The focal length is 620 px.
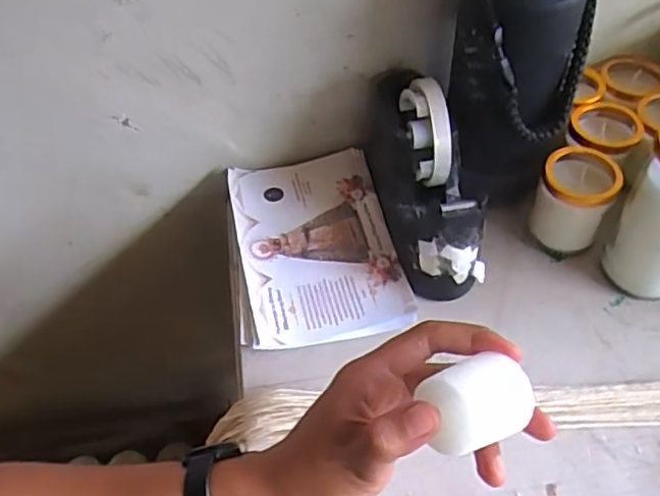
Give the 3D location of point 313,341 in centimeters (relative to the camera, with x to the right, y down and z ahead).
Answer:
(-1.4, 7.8, 51.2)

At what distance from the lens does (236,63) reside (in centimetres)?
57.8

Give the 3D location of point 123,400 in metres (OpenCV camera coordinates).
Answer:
(-0.333, 0.246, 0.985)

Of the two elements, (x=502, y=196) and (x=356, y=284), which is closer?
(x=356, y=284)

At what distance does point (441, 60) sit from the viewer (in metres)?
0.600

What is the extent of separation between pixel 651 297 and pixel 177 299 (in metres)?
0.498

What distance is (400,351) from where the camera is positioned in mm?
305

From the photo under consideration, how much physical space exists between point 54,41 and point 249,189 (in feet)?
0.728

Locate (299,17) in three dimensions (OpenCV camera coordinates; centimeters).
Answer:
(-2.7, -20.7, 55.6)

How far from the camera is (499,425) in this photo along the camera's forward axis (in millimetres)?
279

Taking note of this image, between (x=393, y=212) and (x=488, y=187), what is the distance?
0.317ft

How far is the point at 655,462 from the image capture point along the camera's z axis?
0.444 m

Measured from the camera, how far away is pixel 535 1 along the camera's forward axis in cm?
45.5

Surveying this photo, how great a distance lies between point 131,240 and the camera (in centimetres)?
69.5

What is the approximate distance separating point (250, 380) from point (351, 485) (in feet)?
0.750

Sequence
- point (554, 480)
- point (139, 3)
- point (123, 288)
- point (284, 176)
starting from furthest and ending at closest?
point (123, 288)
point (284, 176)
point (139, 3)
point (554, 480)

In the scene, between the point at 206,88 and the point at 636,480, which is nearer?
the point at 636,480

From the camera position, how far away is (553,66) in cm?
50.4

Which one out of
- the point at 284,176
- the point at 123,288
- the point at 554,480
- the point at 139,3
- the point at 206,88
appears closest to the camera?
the point at 554,480

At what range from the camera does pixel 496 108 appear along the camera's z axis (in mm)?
509

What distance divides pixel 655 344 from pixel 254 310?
328 millimetres

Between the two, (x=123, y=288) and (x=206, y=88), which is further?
(x=123, y=288)

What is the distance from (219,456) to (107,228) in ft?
1.379
